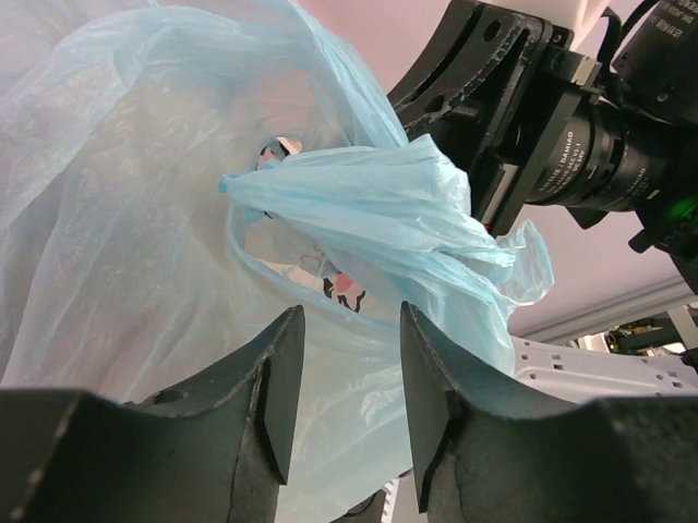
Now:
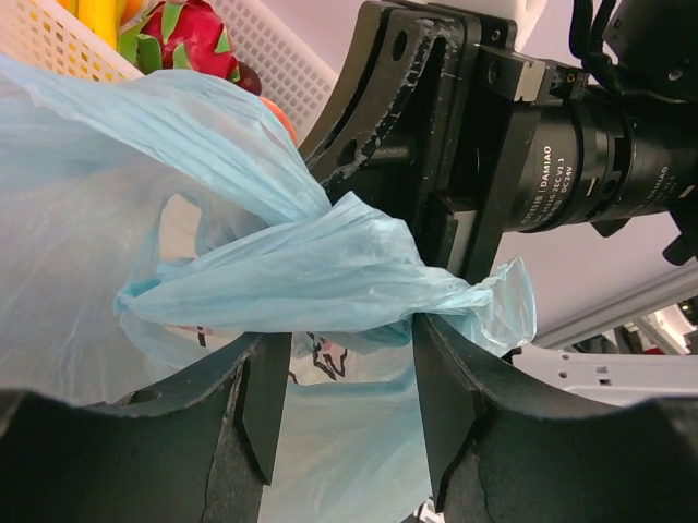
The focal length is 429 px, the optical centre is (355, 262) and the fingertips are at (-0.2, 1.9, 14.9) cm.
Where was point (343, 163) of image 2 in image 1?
[430, 111]
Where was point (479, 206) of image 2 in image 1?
[520, 164]
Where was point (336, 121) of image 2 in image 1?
[421, 81]
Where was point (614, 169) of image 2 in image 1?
[610, 162]
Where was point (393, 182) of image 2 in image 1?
[454, 138]
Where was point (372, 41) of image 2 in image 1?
[462, 27]
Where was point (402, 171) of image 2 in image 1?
[463, 131]
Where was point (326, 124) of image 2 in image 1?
[411, 83]
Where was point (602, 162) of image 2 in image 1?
[603, 155]
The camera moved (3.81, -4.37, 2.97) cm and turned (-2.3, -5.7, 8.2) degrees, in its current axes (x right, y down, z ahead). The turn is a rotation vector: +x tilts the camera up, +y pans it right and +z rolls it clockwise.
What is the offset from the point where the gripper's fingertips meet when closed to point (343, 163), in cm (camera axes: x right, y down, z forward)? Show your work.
Match in image 1: (430, 111)
Lens distortion: small
With the camera's turn undone = (430, 111) rotated by (2.3, 5.7, -8.2) degrees = (452, 75)
Parallax in x = 452 - 343 = 109 px
Pixels from centre = 452 - 355 = 97 px
Depth = (focal length × move right - pixels from centre × move ahead) / parallax = (429 × 3.81 - 97 × 2.97) / 109 = (1634.49 - 288.09) / 109 = 1346.4 / 109 = 12.4 cm
Right of the camera = (x - centre x) × depth / focal length = (343 - 355) × 12.4 / 429 = -0.3 cm
Down from the camera = (y - centre y) × depth / focal length = (163 - 262) × 12.4 / 429 = -2.9 cm
Offset = (right, down, depth) - fingertips = (-0.3, -2.9, 12.4) - (-0.2, 1.9, 14.9) = (-0.1, -4.8, -2.5) cm
Between the fingers? no
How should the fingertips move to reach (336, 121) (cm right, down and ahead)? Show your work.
Match in image 1: (421, 81)
Lens distortion: small
With the camera's turn undone = (421, 81) rotated by (2.3, 5.7, -8.2) degrees = (438, 46)
Parallax in x = 438 - 336 = 102 px
Pixels from centre = 438 - 355 = 83 px
Depth = (focal length × move right - pixels from centre × move ahead) / parallax = (429 × 3.81 - 83 × 2.97) / 102 = (1634.49 - 246.51) / 102 = 1387.98 / 102 = 13.6 cm
Right of the camera = (x - centre x) × depth / focal length = (336 - 355) × 13.6 / 429 = -0.6 cm
Down from the camera = (y - centre y) × depth / focal length = (121 - 262) × 13.6 / 429 = -4.5 cm
Offset = (right, down, depth) - fingertips = (-0.6, -4.5, 13.6) - (-0.2, 1.9, 14.9) = (-0.4, -6.4, -1.3) cm
Between the fingers? no
